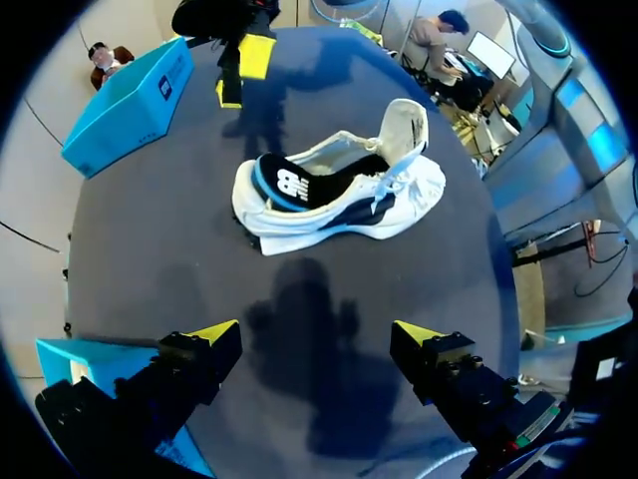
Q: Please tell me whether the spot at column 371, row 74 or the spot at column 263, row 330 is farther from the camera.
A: The spot at column 371, row 74.
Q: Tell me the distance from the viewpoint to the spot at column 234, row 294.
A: Approximately 250 mm.
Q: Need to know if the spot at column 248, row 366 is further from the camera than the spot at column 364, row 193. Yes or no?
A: Yes.
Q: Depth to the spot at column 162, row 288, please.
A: Approximately 242 mm.
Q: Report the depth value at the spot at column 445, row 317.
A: Approximately 258 mm.
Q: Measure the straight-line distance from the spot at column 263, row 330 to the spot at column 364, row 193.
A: Approximately 197 mm.
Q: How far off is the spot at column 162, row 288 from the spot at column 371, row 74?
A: Approximately 650 mm.
